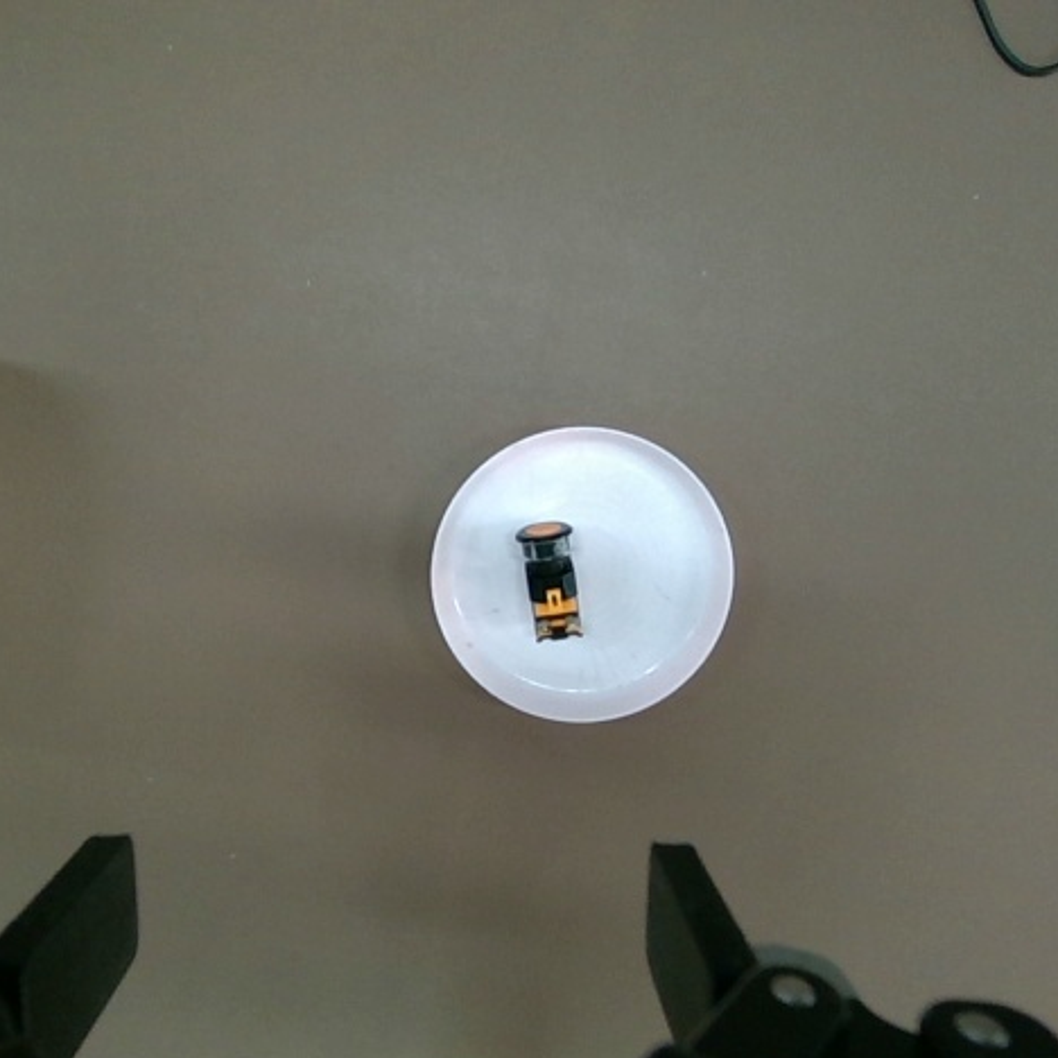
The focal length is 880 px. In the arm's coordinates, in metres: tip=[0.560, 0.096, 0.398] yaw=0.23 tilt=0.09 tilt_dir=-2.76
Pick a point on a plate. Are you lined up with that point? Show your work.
Plate: at (656, 545)
Going straight down, the gripper lands at: (487, 561)
Gap right in the image ≈ 0.104 m
Gap up in the image ≈ 0.010 m
Image right, in the arm's axes = (cos(yaw), sin(yaw)) = (cos(0.23), sin(0.23)) = (0.974, 0.228)
Image up, in the arm's axes = (-sin(yaw), cos(yaw)) = (-0.228, 0.974)
Move = gap right × image right + gap up × image up = 0.104 × (0.974, 0.228) + 0.010 × (-0.228, 0.974) = (0.099, 0.033) m
Target = tip + move = (0.560, 0.096) + (0.099, 0.033) = (0.659, 0.129) m
Length of the move = √(0.099² + 0.033²) = 0.104 m
Lined up (within 0.02 m)? 0.104 ≥ 0.02, so no
